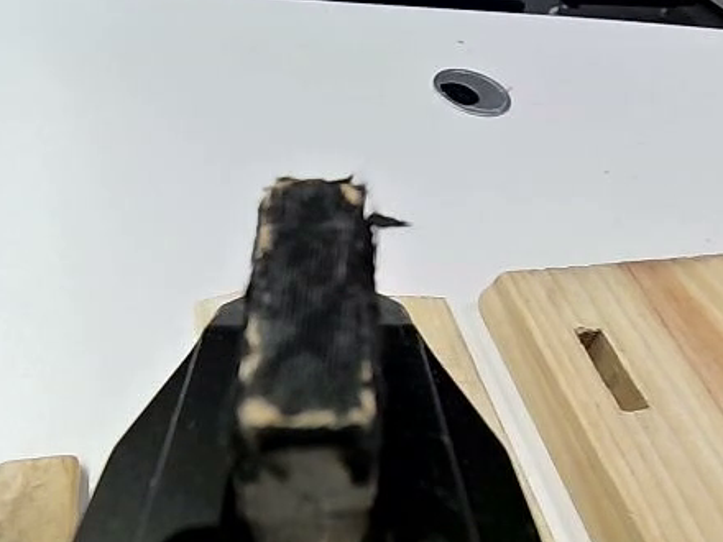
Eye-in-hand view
Find the depth of point column 628, row 500. Report lengths in cm.

17.3

Tell me how far into the scene point column 411, row 105 sits, measured from the camera. Report lengths in cm.

33.8

I need the actual distance from point column 621, row 375 to point column 628, row 500, not the on-screen one. Report lengths in cm.

5.1

For this image, is point column 667, row 480 less than 40 cm away from the camera? Write 1 for yes and 0 for no.

1

What's the spatial distance between point column 495, row 84 and point column 667, row 480? Report lengths in cm.

28.6

What is the distance between the camera and point column 621, row 375? Report lengths in cm.

20.8

